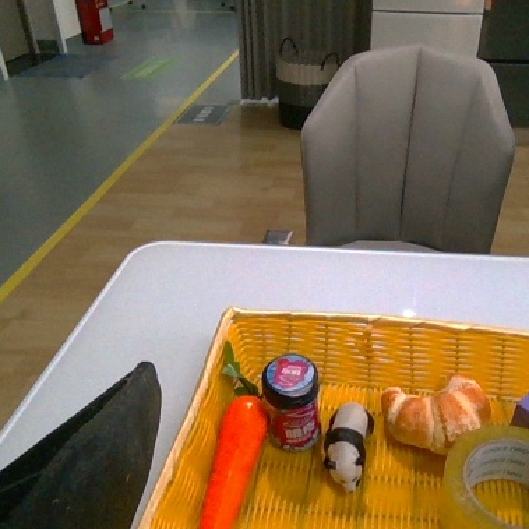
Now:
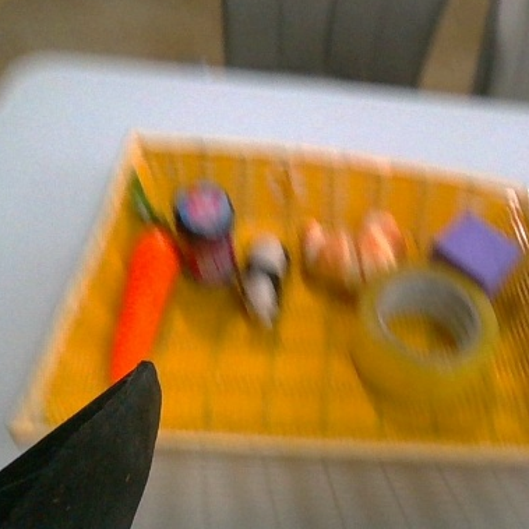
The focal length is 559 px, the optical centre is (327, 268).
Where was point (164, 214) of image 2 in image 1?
[253, 380]
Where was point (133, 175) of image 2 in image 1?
[226, 344]
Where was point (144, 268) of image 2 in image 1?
[234, 434]
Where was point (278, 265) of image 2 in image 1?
[361, 429]
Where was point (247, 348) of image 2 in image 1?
[332, 517]
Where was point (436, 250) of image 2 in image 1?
[521, 412]
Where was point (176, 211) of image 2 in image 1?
[264, 378]
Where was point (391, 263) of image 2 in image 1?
[475, 425]
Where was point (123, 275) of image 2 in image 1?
[214, 441]
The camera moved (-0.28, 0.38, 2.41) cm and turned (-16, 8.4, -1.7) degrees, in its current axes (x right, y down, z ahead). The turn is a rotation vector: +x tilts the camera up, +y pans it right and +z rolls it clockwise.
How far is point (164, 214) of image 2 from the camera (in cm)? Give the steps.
Same point in image 1: (253, 380)
Lens distortion: small
With the camera's turn undone = (253, 380) rotated by (16, -8.4, 1.7) degrees = (168, 220)
Shift in y = 220 - 214 = 6 px, too small to triangulate
Depth by eye ~ 49.6 cm
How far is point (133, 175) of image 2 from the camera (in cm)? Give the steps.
Same point in image 1: (226, 344)
Lens distortion: small
With the camera's turn undone = (226, 344) rotated by (16, -8.4, 1.7) degrees = (138, 182)
Shift in y = 182 - 175 = 7 px, too small to triangulate
Depth by eye ~ 47.5 cm
